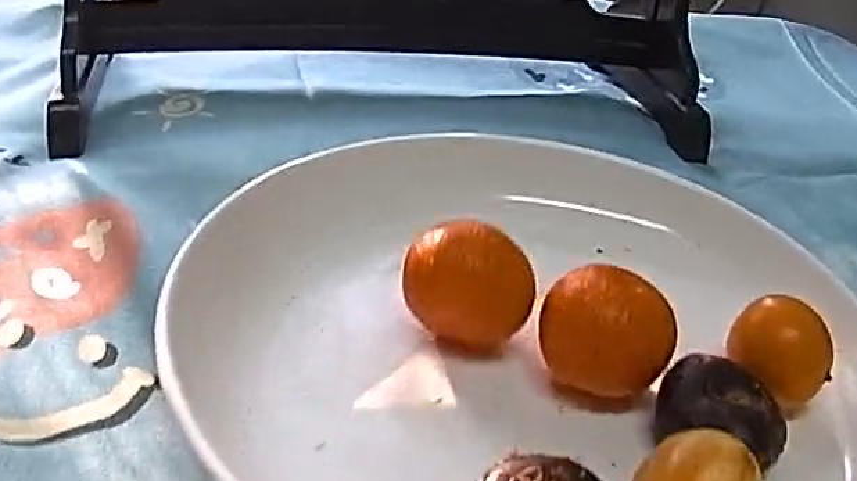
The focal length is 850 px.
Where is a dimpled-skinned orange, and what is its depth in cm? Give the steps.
Pixel: (605, 325)
Edge pixels: (583, 394), (628, 270)
Size in pixels = √((628 − 583)² + (394 − 270)²) = 132 px
Physical size ≈ 4.2 cm
Depth = focal length × physical size ÷ size in pixels = 850 × 4.2 ÷ 132 = 27.0 cm
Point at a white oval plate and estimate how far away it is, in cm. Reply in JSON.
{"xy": [351, 437], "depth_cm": 25.4}
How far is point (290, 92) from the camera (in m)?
0.461
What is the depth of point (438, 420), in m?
0.263
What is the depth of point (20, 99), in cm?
44.8
